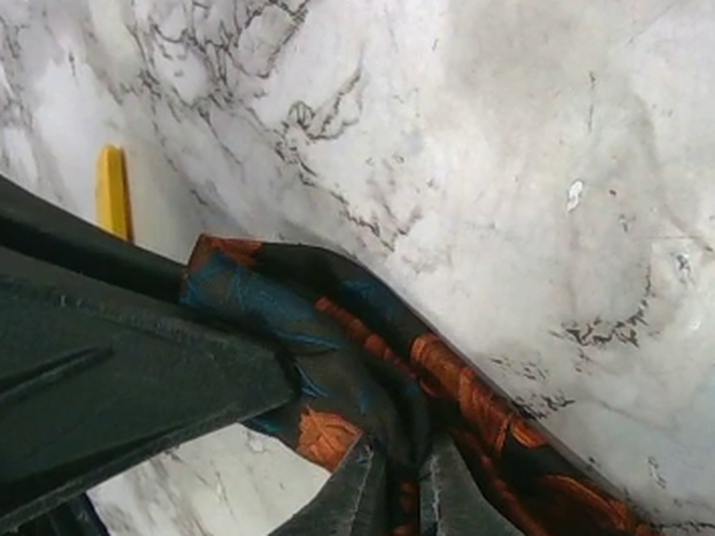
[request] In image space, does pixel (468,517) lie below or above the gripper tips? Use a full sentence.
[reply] In the photo, pixel (468,517) is below the gripper tips.
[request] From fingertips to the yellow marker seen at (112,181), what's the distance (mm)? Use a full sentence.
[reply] The straight-line distance between the gripper tips and the yellow marker seen at (112,181) is 157 mm.
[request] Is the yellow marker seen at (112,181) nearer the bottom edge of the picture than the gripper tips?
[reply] No.
